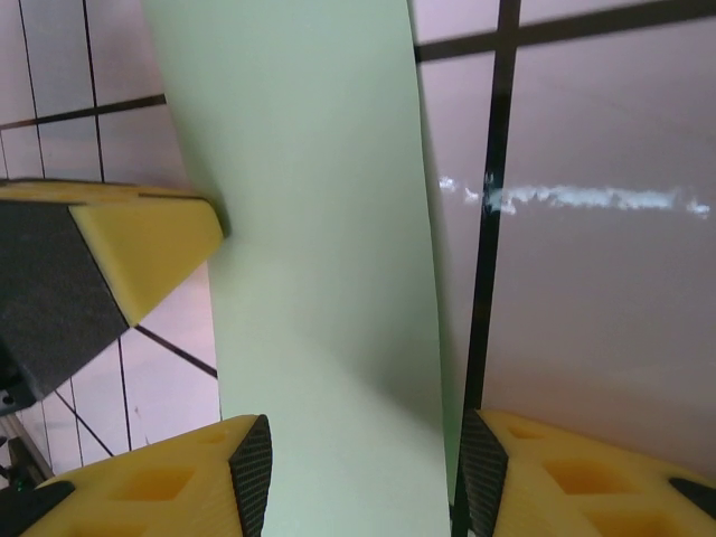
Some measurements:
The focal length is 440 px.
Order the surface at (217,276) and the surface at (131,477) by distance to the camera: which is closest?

The surface at (131,477).

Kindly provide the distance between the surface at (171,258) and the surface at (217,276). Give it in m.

Roughly 0.028 metres.

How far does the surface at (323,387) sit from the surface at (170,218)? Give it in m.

Roughly 0.066 metres.

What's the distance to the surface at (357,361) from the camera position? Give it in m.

Roughly 0.115 metres.

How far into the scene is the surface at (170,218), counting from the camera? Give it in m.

Roughly 0.128 metres.

